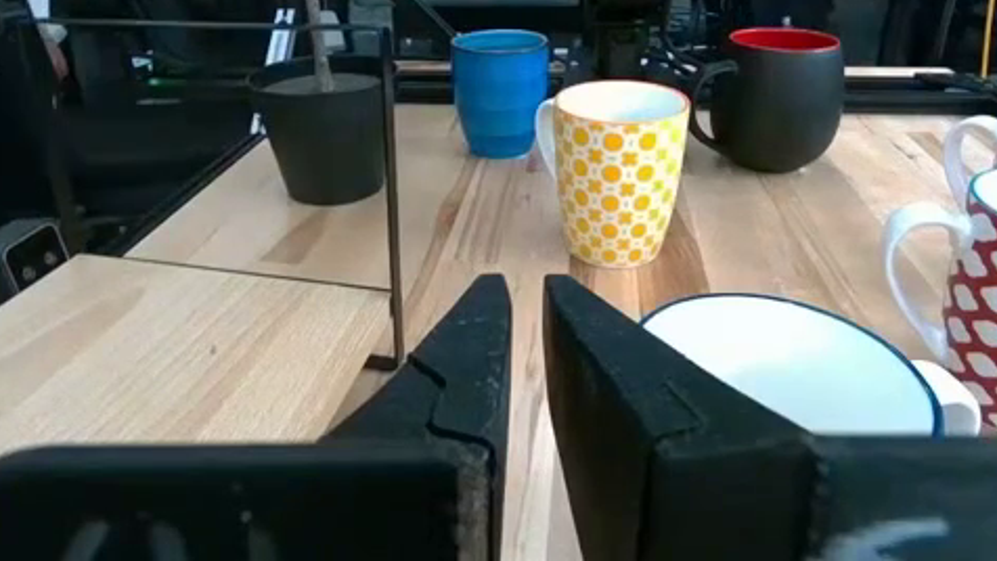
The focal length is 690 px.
- If you stood opposite the camera facing the lens, which side is the handle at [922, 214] on, right or left?
[A] right
[B] left
- [B] left
- Suppose the planner flips the frame vertically. Which side, left or right, holds the handle?
[A] left
[B] right
- [B] right
